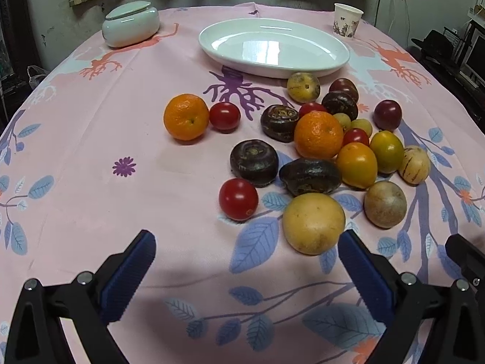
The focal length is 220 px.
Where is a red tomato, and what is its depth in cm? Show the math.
Position in the image: (238, 196)
Edges: (231, 218), (244, 179)
Apparent span = √((244 - 231)² + (218 - 179)²) = 41 px
True span ≈ 3.0 cm
Distance = focal length · true span / apparent span = 220 · 3.0 / 41 = 16.1 cm
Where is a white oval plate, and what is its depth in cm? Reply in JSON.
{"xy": [259, 46], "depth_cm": 36.0}
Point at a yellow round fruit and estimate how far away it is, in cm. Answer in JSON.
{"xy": [313, 219], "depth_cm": 14.0}
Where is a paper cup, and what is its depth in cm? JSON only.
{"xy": [348, 16], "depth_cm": 38.9}
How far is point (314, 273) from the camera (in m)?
0.142
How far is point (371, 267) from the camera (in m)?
0.073
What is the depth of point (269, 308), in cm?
12.7
